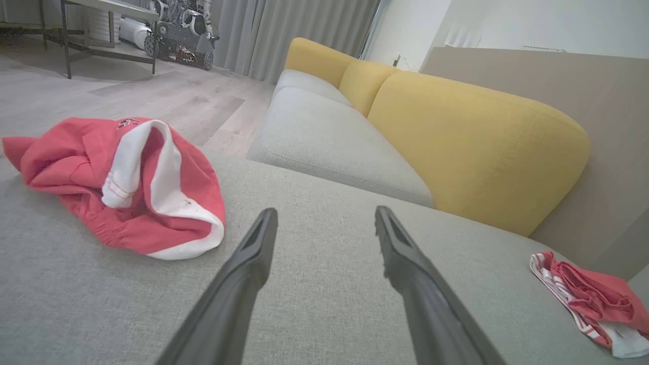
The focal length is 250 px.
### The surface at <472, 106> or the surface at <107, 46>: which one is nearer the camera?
The surface at <472, 106>

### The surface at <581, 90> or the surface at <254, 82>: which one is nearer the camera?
The surface at <581, 90>

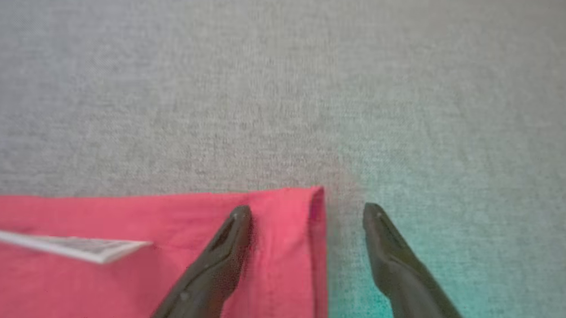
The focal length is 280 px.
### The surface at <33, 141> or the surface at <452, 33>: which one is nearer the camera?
The surface at <33, 141>

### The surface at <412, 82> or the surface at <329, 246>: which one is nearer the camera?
The surface at <329, 246>

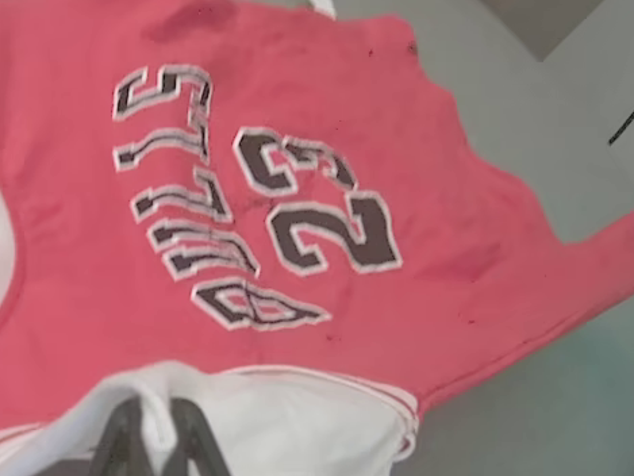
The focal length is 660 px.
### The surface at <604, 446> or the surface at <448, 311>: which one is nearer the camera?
The surface at <448, 311>

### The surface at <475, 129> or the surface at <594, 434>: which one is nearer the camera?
The surface at <594, 434>

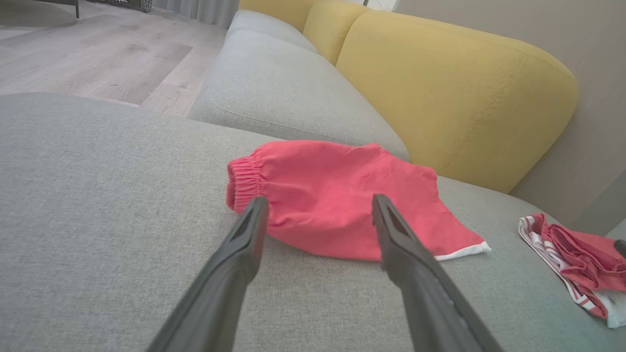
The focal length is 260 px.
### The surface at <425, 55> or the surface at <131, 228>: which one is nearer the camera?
The surface at <131, 228>

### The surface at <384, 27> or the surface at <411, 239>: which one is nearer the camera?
The surface at <411, 239>

